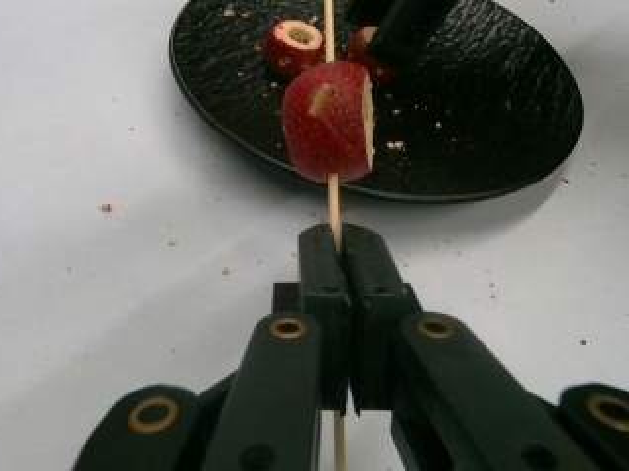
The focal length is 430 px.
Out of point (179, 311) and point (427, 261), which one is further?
point (427, 261)

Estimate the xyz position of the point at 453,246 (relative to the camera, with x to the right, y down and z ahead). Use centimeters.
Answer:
(5.7, 0.4, 18.0)

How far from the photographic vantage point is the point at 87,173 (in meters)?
0.17

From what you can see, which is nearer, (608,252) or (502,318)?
(502,318)

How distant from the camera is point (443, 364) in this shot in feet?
0.20

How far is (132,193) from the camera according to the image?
173 mm

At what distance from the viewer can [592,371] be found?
0.508 ft

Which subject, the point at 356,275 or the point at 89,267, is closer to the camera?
the point at 356,275

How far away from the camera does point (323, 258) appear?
0.298ft

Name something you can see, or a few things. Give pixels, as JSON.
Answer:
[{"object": "skewer", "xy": [331, 201]}]

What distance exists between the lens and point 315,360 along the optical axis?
0.206 feet

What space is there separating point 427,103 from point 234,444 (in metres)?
0.21

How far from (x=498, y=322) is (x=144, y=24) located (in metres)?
0.24

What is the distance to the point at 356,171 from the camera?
0.321ft

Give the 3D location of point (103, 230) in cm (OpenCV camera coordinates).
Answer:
(-8.2, -0.2, 16.0)

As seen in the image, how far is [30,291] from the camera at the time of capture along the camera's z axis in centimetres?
14.2

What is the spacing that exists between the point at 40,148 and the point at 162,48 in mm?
93

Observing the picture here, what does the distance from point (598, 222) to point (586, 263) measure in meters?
0.03
